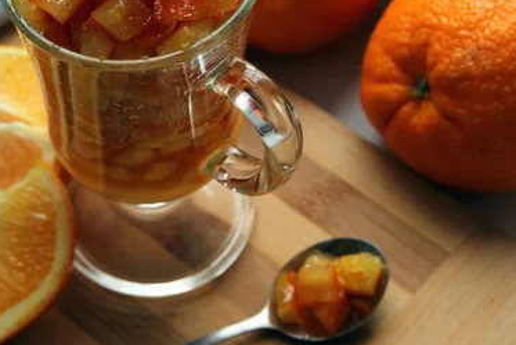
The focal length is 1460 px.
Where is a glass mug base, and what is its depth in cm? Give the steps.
Position in the image: (159, 240)
Edge pixels: (75, 248), (251, 230)
Apparent size = sqrt((251 - 75)^2 + (248 - 230)^2) = 177 px
Physical size: about 5.8 cm
Distance = focal length * physical size / apparent size = 1460 * 5.8 / 177 = 47.8 cm
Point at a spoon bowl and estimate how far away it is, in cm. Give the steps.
Position in the image: (331, 251)
Edge pixels: (280, 331), (374, 244)
Apparent size = sqrt((374 - 280)^2 + (331 - 244)^2) = 128 px
Physical size: about 4.0 cm
Distance = focal length * physical size / apparent size = 1460 * 4.0 / 128 = 45.6 cm
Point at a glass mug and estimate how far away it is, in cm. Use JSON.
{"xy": [159, 135], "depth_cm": 41.8}
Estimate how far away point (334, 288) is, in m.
0.45
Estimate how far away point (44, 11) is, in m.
0.40
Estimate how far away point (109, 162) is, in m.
0.43
